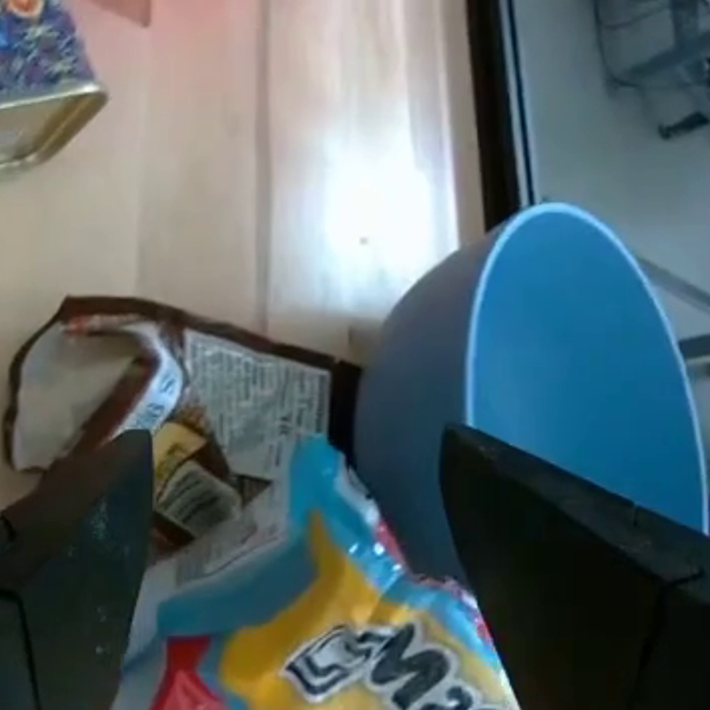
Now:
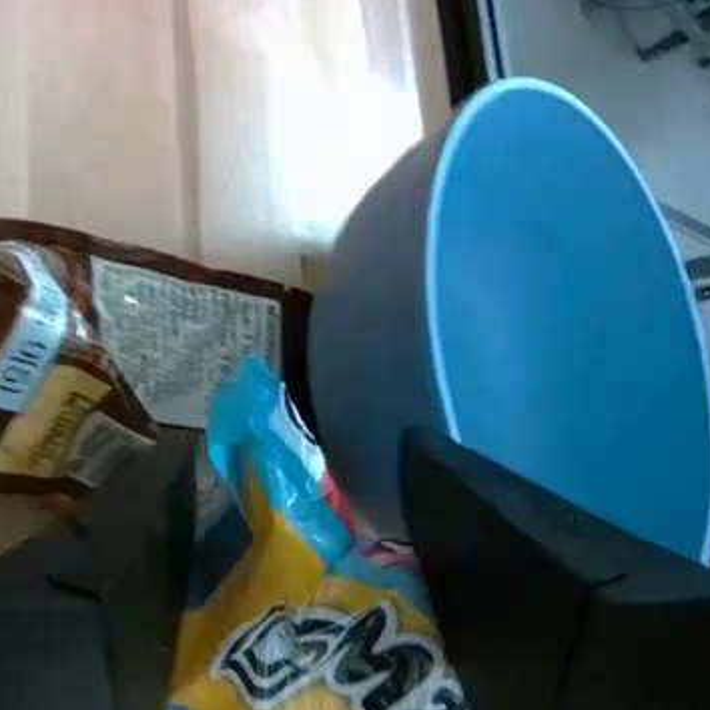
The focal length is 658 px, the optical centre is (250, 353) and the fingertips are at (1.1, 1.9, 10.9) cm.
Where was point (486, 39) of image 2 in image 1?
[518, 147]
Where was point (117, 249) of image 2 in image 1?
[204, 323]
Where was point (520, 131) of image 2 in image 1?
[548, 249]
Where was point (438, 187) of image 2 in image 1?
[479, 298]
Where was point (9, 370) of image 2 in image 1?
[135, 425]
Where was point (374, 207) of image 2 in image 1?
[420, 304]
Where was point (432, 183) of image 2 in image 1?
[474, 294]
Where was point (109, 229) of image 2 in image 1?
[196, 304]
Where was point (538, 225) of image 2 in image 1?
[561, 331]
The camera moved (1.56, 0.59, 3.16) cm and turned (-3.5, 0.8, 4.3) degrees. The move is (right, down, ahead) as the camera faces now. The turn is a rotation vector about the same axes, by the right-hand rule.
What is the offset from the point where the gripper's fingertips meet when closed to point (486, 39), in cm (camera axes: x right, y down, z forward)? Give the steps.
In image 1: (518, 147)
Lens distortion: small
Without the rotation = (518, 147) rotated by (3.5, -0.8, -4.3) degrees = (495, 84)
Disparity in y = 84 - 39 = 45 px
Pixels from centre = 84 - 353 = -269 px
Depth = (focal length × move down - pixels from centre × move ahead) / disparity = (658 × 0.59 - (-269) × 3.16) / 45 = (388.22 - (-850.04)) / 45 = 1238.26 / 45 = 27.5 cm
Right of the camera ≈ 10.0 cm
Down from the camera ≈ -13.3 cm
From the fingertips = (right, down, depth) - fingertips = (10.0, -13.3, 27.5) - (1.1, 1.9, 10.9) = (8.9, -15.2, 16.6) cm
Between the fingers? no
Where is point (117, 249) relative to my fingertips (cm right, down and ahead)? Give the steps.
In image 1: (204, 323)
Lens distortion: small
Without the rotation = (204, 323) rotated by (3.5, -0.8, -4.3) degrees = (191, 286)
Disparity in x = 191 - 117 = 74 px
Pixels from centre = 191 - 250 = -59 px
Depth = (focal length × move right - pixels from centre × move ahead) / disparity = (658 × 1.56 - (-59) × 3.16) / 74 = (1026.48 - (-186.44)) / 74 = 1212.92 / 74 = 16.4 cm
Right of the camera = (x - centre x) × depth / focal length = (117 - 250) × 16.4 / 658 = -3.3 cm
Down from the camera = (y - centre y) × depth / focal length = (249 - 353) × 16.4 / 658 = -2.6 cm
From the fingertips = (right, down, depth) - fingertips = (-3.3, -2.6, 16.4) - (1.1, 1.9, 10.9) = (-4.4, -4.5, 5.5) cm
Between the fingers? no
